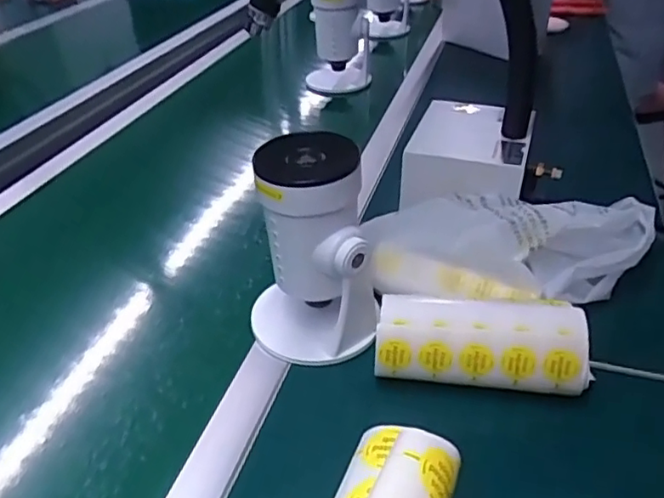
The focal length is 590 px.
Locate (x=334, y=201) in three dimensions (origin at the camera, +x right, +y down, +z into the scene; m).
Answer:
(0.002, -0.036, 0.458)

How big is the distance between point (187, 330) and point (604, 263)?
39.2 centimetres

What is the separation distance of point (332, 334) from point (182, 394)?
5.46 inches

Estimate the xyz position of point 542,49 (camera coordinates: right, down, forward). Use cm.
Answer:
(40.8, -38.6, 116.5)

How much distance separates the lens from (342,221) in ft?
1.568

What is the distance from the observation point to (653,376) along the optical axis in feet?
1.677

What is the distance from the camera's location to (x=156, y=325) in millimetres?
570

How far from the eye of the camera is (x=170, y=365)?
1.720ft

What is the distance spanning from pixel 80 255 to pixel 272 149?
781mm

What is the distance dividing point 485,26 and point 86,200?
795 mm

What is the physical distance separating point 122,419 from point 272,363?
13.4 centimetres

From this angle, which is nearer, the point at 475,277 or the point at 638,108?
the point at 475,277

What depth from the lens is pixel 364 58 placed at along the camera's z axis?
1.115 meters

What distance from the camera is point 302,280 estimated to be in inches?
19.96

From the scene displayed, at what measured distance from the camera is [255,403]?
531mm

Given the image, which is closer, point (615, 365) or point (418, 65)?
point (615, 365)

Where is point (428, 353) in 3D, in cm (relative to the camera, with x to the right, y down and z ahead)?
(7.6, 8.3, 47.5)

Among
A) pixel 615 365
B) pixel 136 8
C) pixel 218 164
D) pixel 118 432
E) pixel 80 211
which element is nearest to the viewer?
pixel 118 432

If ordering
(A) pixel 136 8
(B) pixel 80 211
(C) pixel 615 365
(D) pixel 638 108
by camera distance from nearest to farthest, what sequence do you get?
1. (C) pixel 615 365
2. (B) pixel 80 211
3. (D) pixel 638 108
4. (A) pixel 136 8

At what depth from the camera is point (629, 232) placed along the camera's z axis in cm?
58.9

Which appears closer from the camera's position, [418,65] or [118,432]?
[118,432]

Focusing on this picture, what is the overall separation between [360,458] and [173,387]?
11.11 inches

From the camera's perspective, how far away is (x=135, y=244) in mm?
1255
